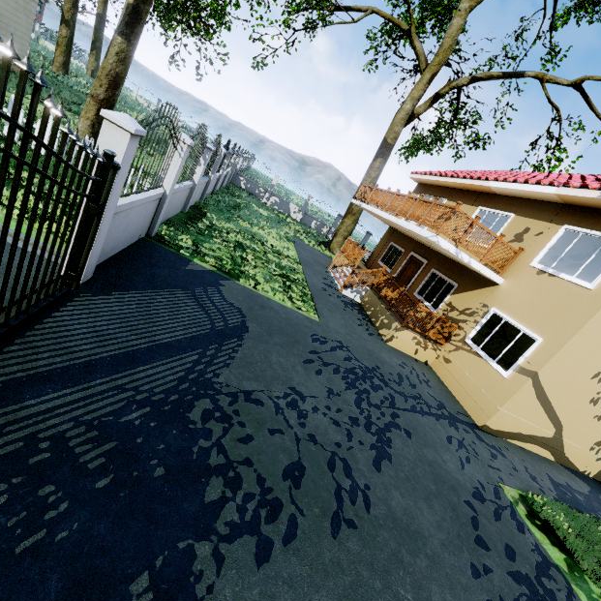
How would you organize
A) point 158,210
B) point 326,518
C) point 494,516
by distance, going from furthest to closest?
point 158,210 → point 494,516 → point 326,518

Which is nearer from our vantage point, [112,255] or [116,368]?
[116,368]

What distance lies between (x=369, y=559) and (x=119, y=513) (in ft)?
8.82

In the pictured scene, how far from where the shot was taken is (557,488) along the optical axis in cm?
789

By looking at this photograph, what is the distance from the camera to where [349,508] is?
3905mm

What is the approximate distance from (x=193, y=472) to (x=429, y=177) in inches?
679

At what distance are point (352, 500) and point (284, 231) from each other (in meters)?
16.9

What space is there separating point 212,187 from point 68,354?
554 inches

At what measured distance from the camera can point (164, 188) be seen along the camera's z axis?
7.47m

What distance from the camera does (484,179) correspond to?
1215 cm

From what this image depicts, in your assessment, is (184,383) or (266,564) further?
(184,383)

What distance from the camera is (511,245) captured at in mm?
10421

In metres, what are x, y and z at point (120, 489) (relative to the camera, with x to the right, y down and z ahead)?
(-1.61, 1.69, 2.77)

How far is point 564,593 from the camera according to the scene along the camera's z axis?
464cm

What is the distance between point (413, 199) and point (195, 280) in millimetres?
8751

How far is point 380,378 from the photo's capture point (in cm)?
790

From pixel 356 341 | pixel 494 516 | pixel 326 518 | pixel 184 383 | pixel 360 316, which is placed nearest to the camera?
pixel 326 518

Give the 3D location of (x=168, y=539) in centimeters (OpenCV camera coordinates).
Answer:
(-112, 205, 263)

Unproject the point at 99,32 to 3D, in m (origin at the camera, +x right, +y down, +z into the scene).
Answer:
(-22.99, -30.64, 35.87)

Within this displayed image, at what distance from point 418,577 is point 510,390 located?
6462mm

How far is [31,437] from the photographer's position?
2751 mm

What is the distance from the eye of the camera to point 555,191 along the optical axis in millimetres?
9106
